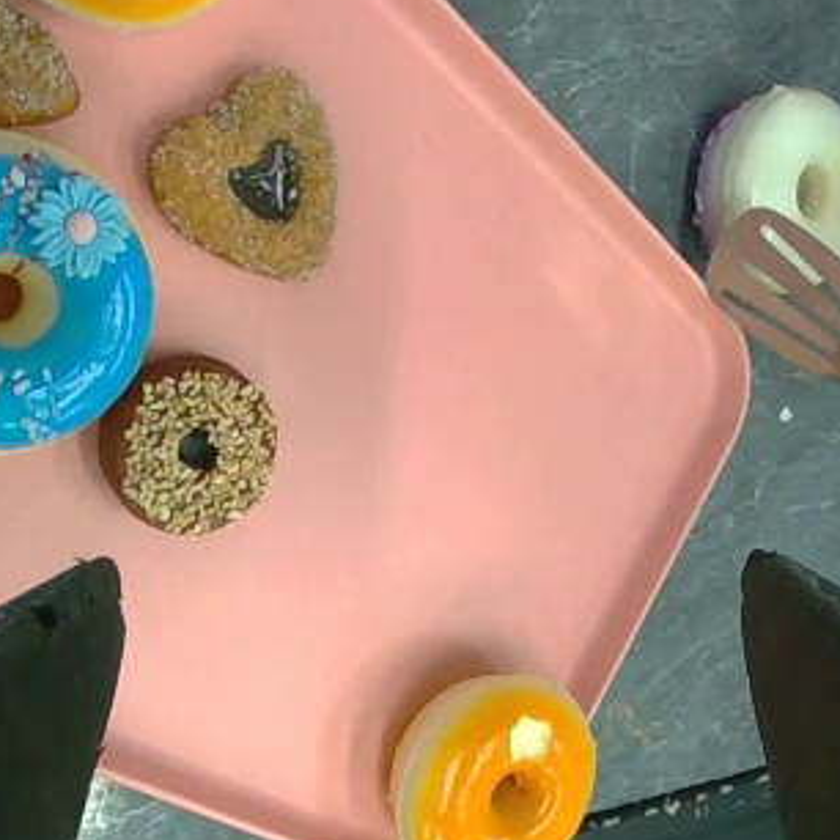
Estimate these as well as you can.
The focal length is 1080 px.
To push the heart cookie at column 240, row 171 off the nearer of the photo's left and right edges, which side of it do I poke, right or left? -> right
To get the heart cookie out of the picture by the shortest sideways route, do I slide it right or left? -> left
